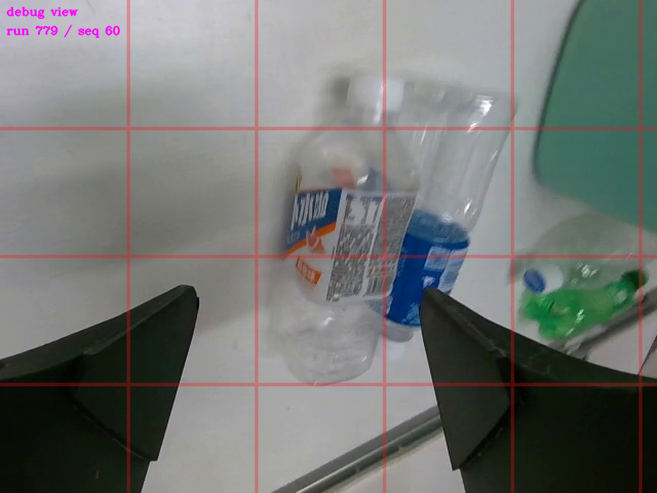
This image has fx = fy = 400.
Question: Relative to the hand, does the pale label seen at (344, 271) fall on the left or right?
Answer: right

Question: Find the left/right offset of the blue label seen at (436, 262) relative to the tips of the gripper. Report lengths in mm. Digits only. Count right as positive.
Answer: +82

